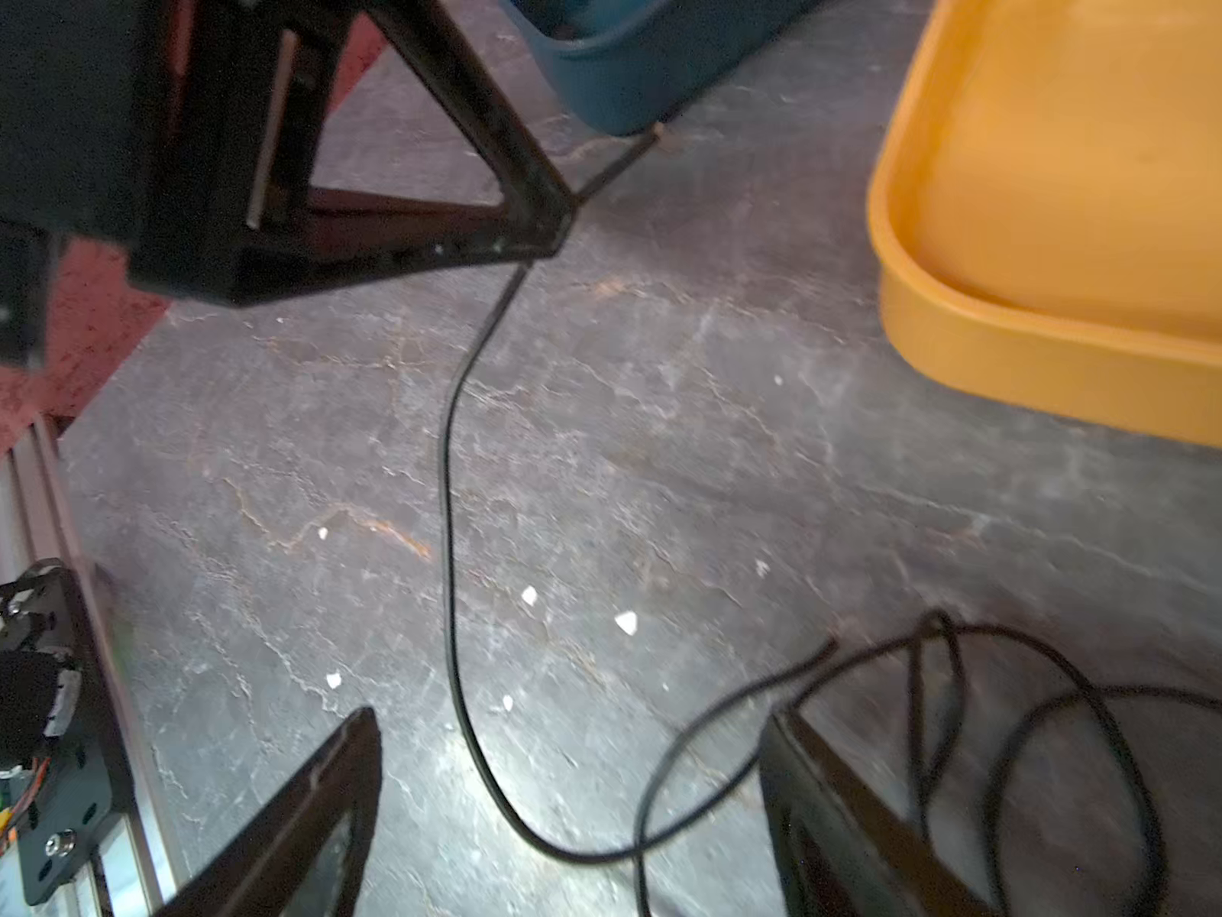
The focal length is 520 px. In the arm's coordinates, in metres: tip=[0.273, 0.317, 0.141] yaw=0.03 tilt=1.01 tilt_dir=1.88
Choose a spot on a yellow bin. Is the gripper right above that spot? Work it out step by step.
Yellow bin: pixel (1087, 199)
Spot straight below the gripper: (689, 735)
Error right in the image ~ 0.183 m
Error up in the image ~ 0.179 m
Image right, in the arm's axes = (cos(yaw), sin(yaw)) = (cos(0.03), sin(0.03)) = (1.000, 0.030)
Image up, in the arm's axes = (-sin(yaw), cos(yaw)) = (-0.030, 1.000)
Move = error right * image right + error up * image up = 0.183 * (1.000, 0.030) + 0.179 * (-0.030, 1.000) = (0.178, 0.184) m
Target = tip + move = (0.273, 0.317) + (0.178, 0.184) = (0.451, 0.501) m
Length of the move = sqrt(0.178**2 + 0.184**2) = 0.256 m
Lined up (within 0.02 m)? 0.256 >= 0.02, so no
